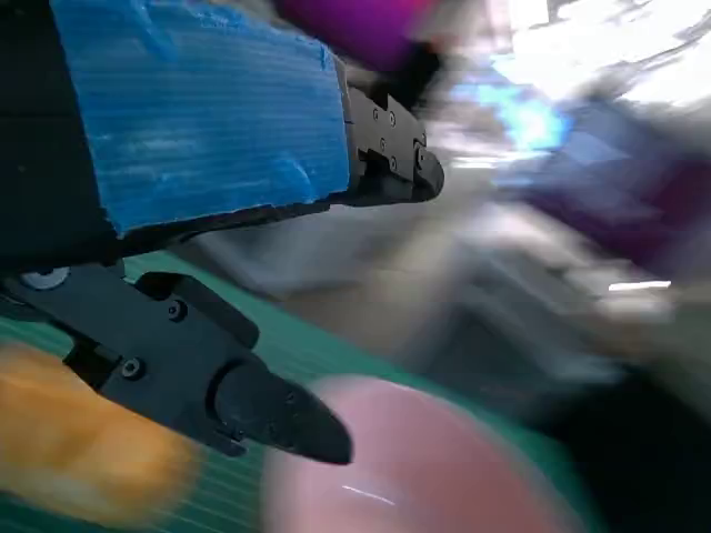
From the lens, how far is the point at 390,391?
0.951 feet

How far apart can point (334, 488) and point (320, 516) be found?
0.02 metres

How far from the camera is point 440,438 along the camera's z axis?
313 millimetres

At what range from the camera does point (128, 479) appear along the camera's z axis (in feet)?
0.71

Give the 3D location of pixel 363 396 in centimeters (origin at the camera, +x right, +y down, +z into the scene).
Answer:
(0.6, 8.1, 27.6)

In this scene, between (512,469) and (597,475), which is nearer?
(512,469)

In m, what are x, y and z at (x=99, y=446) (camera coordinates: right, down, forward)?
(-0.128, 0.090, 0.218)

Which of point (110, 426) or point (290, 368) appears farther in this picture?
point (290, 368)

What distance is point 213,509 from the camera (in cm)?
26.0

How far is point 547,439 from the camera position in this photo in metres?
0.55

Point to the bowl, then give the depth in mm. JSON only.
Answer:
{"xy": [411, 465], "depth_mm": 318}

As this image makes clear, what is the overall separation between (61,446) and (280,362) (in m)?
0.20

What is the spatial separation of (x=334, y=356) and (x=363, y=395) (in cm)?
18.2

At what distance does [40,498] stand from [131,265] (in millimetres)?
219

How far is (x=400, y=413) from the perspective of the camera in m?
0.30

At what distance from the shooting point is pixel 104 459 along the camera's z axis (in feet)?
0.71

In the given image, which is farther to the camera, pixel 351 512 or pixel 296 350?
pixel 296 350

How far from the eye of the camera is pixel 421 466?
1.041ft
